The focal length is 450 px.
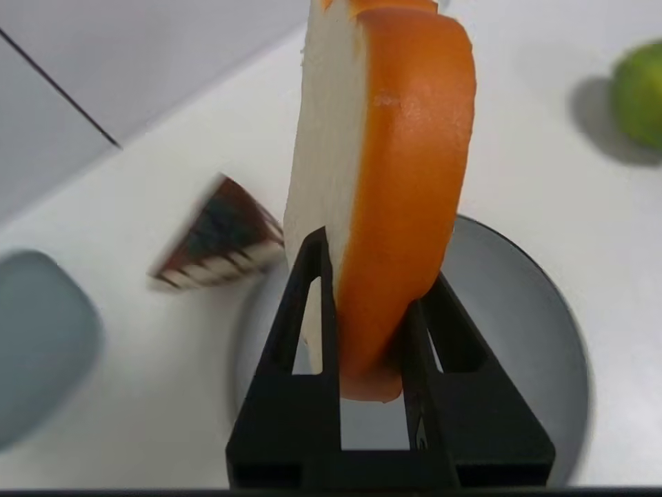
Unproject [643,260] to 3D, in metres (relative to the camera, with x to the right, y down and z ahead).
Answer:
(0.212, 0.008, 0.305)

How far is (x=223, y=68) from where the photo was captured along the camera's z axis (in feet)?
1.370

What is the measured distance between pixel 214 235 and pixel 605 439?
0.283 m

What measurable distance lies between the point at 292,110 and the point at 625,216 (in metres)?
0.276

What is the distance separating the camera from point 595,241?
0.314 m

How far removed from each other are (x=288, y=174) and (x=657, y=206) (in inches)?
10.78

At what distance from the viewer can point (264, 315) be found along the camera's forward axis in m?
0.320

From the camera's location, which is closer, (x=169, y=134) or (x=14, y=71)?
(x=14, y=71)

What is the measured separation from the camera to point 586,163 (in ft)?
1.097

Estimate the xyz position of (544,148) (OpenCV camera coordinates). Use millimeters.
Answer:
(163, -76, 343)

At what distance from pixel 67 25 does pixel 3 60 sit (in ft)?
0.164

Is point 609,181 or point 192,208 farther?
point 192,208

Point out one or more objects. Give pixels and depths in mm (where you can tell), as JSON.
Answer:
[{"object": "chocolate-topped cake wedge", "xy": [218, 237], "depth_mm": 315}, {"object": "gray plate", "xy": [521, 331], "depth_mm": 290}, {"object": "rounded-square blue-gray dish", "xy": [7, 349], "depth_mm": 349}, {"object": "toast slice", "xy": [376, 173]}]

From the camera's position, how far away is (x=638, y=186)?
0.322m

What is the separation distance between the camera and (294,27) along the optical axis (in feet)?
1.398

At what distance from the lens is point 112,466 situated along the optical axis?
12.29 inches

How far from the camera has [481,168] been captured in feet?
1.137

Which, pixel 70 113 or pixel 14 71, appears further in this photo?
pixel 70 113
